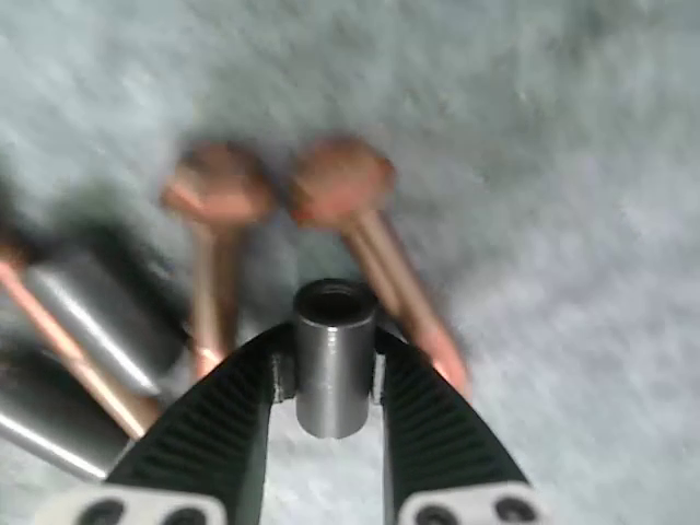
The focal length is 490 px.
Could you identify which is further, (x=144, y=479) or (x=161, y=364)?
(x=161, y=364)

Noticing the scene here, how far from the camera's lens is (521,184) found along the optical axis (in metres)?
0.10

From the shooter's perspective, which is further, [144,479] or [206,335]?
[206,335]

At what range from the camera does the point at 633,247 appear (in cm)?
11.4

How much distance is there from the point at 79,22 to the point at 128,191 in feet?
0.10

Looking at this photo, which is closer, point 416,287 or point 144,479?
point 144,479

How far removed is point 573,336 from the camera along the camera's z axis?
128 mm

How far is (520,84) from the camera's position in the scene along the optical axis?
9.2cm

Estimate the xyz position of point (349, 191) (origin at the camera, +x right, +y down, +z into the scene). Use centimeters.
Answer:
(-0.2, -1.2, 8.5)

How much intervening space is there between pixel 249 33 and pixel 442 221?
0.05m

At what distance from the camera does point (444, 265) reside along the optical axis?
0.11m

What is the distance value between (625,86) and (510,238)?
0.120ft

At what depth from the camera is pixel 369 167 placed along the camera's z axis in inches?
3.37

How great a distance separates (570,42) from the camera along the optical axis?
3.48 inches

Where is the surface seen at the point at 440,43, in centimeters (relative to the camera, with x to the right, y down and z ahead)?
(1.4, -3.9, 8.7)

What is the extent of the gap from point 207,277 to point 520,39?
7.4 centimetres

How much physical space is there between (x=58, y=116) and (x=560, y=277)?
0.361 ft

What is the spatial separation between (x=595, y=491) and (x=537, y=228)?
11.2 centimetres

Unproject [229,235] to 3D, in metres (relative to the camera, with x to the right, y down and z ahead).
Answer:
(-0.025, -0.005, 0.095)

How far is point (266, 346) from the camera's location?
0.357 feet

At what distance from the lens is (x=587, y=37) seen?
88mm
